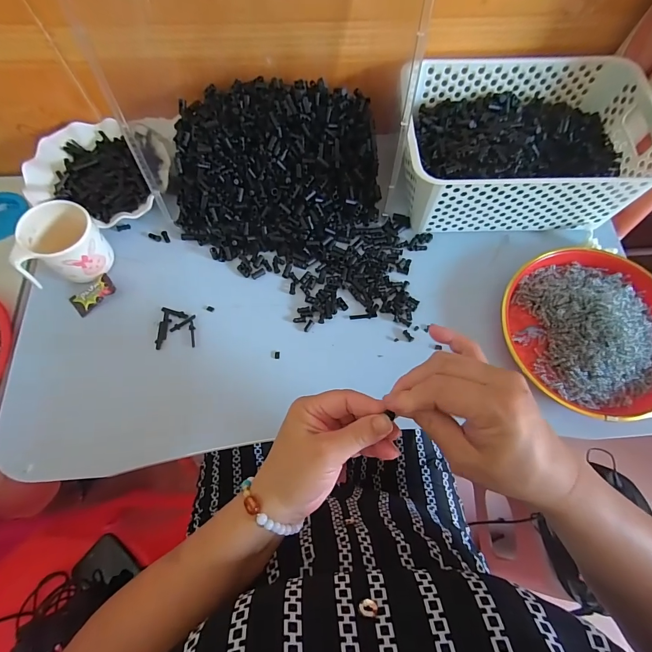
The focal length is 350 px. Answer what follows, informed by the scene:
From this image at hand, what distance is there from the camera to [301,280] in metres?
0.48

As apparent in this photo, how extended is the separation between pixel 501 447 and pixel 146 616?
28.2 centimetres

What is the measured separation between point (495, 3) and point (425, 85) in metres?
0.11

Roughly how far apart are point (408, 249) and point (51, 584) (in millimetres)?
761

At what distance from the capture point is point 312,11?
17.41 inches

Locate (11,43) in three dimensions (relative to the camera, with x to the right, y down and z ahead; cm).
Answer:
(-38.2, -34.3, 45.8)

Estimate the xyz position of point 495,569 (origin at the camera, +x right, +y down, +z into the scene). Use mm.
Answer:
(398, 572, 785)

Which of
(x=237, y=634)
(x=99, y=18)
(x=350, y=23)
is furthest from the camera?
(x=350, y=23)

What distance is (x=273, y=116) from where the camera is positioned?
460 mm

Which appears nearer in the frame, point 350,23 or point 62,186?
point 350,23

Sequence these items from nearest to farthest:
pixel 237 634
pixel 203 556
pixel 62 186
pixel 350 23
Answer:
pixel 237 634 < pixel 203 556 < pixel 350 23 < pixel 62 186

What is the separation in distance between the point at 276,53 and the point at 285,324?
0.35 m

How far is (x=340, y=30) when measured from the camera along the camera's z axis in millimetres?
458

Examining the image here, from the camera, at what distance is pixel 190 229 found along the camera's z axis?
49.0 cm

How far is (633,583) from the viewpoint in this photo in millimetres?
233

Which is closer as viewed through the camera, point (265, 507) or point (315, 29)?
point (265, 507)

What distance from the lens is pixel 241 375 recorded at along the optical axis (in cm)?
42.4

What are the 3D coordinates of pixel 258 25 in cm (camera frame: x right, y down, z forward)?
(-8.0, -36.1, 44.6)

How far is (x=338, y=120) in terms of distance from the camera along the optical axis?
470 millimetres

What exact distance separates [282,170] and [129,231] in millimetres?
226

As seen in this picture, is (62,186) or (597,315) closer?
(597,315)

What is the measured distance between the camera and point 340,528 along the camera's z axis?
0.32 m

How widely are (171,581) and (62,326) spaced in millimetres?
328
